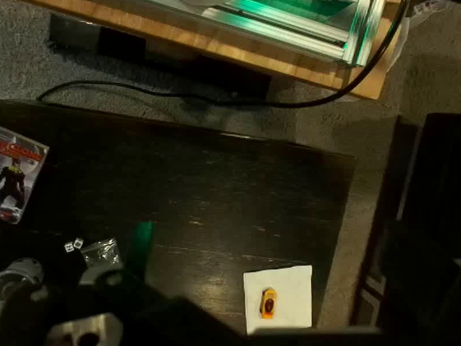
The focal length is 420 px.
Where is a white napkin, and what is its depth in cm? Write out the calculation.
Position in the image: (294, 296)
Opposite edges: (243, 301), (312, 294)
Apparent size = √((312 - 243)² + (301 - 294)²) = 69 px
Physical size ≈ 16.9 cm
Distance from the camera = focal length × physical size / apparent size = 420 × 16.9 / 69 = 102.9 cm
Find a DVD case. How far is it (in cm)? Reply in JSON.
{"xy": [9, 175], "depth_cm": 90.0}
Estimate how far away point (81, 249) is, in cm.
94.6
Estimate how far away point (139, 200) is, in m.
0.940
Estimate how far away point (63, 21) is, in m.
1.157
